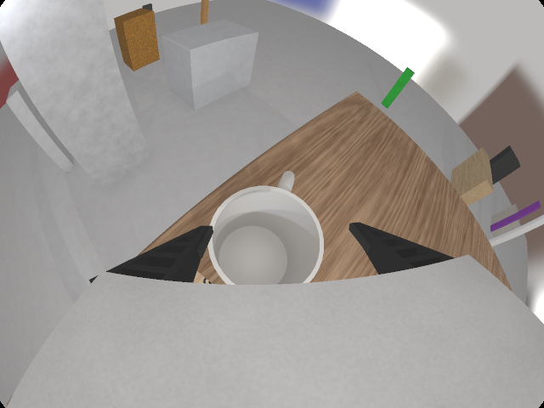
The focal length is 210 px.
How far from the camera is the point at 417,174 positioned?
0.312 m

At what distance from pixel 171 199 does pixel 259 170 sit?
102.3cm

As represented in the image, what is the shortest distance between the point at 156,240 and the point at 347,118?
33.7 cm

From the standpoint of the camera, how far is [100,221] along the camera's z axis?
0.947 metres

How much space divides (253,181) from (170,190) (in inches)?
41.38

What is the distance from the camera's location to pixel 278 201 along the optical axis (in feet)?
0.507

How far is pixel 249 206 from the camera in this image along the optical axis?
0.161 metres

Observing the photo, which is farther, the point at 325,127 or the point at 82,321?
the point at 325,127

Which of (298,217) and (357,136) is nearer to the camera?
(298,217)

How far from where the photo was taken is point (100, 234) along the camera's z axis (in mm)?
921

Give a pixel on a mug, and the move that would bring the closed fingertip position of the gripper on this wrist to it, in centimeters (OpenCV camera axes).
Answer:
(266, 237), offset (-1.1, 2.1, 9.9)

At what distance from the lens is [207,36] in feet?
3.386

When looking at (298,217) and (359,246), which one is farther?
(359,246)

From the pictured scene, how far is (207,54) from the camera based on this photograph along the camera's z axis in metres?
1.052

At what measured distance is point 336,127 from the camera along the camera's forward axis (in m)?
0.307

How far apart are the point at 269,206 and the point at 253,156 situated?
120.2 cm

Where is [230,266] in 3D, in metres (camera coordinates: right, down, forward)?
(-0.039, 0.060, 0.192)

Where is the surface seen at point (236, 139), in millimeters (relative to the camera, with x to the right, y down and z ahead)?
(-238, -433, 1353)
